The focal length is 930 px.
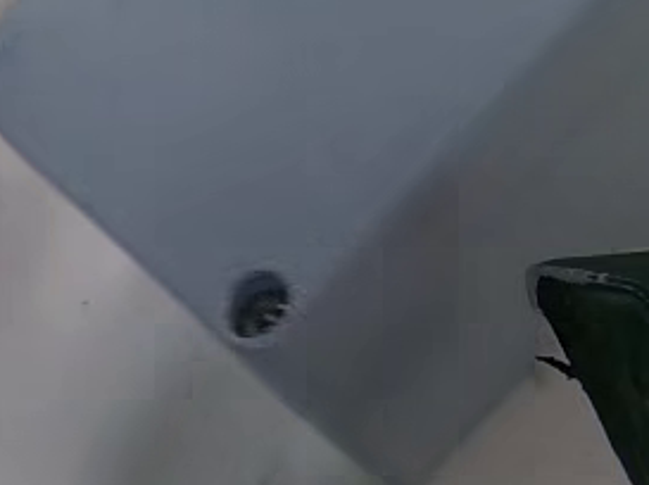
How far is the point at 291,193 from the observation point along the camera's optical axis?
9.9 cm

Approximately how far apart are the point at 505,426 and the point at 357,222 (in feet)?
0.185

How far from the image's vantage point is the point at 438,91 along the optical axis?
10.2 centimetres

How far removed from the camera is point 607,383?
3.78 inches

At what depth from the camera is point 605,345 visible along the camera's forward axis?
0.312 feet

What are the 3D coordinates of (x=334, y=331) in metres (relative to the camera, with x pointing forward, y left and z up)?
(0.098, -0.001, -0.009)

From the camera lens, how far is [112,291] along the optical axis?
0.545 feet

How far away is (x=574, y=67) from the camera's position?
105mm

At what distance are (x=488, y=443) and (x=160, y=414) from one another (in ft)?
0.169

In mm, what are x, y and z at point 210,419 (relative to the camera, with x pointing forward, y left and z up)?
(148, 18, -29)

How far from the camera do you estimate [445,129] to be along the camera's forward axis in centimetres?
9.9

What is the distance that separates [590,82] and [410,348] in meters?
0.034

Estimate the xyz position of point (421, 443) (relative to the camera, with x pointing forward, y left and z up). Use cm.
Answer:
(12.7, -1.3, -2.7)

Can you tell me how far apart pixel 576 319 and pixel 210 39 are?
5.2 cm

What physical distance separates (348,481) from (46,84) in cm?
7.1

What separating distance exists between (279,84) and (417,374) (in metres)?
0.038

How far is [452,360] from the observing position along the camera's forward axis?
11.9cm

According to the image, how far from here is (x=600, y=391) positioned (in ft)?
0.323
